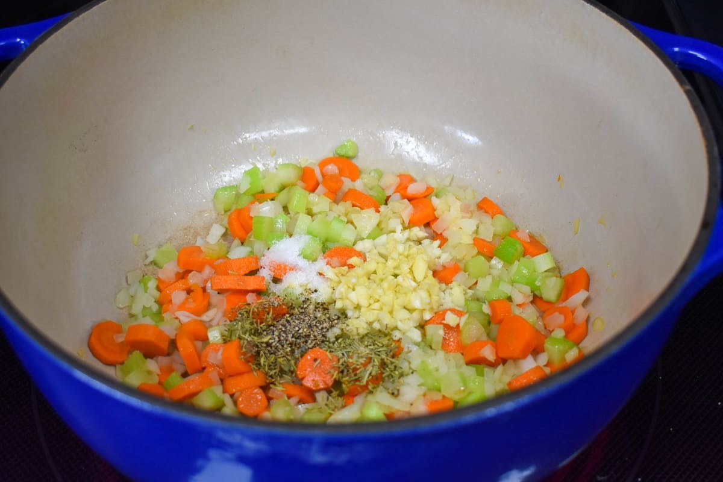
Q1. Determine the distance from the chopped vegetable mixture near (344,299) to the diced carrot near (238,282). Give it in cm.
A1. 4.5

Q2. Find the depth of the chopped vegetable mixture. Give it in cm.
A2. 40.3

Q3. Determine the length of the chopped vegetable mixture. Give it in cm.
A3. 19.6

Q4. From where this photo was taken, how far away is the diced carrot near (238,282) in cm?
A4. 41.5

